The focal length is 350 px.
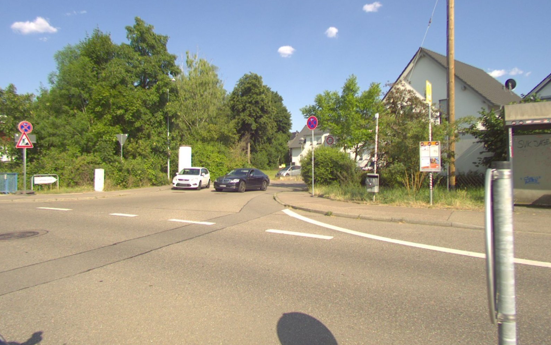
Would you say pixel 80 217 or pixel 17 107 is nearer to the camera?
pixel 80 217

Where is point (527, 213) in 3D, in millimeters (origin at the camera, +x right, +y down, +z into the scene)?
(5988, 928, 8603)

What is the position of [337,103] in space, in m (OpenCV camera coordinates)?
(4.12, -4.46, 23.24)

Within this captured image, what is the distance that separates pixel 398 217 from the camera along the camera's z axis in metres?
8.37

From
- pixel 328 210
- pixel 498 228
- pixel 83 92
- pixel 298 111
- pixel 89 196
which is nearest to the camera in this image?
pixel 498 228

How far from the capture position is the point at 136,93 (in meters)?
24.8

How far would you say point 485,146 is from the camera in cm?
1536

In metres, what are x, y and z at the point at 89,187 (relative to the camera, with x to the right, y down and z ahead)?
(-10.12, 0.78, 18.53)

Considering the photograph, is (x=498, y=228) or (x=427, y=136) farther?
(x=427, y=136)

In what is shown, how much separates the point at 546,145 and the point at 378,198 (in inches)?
179

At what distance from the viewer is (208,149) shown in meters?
34.1

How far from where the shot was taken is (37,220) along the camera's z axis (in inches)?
369

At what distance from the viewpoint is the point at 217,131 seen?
1592 inches

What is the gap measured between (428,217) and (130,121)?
2032 centimetres

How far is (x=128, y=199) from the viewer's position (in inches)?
621

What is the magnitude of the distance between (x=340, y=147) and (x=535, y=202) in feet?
41.8

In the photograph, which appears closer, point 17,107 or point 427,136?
point 427,136

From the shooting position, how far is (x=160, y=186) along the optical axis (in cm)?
2515

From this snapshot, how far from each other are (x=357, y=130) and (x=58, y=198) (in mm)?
17345

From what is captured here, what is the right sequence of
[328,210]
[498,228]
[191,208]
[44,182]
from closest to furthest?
1. [498,228]
2. [328,210]
3. [191,208]
4. [44,182]

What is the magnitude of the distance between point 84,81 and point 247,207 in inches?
691

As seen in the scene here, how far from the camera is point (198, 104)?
3809 centimetres

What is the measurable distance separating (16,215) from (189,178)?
1204cm
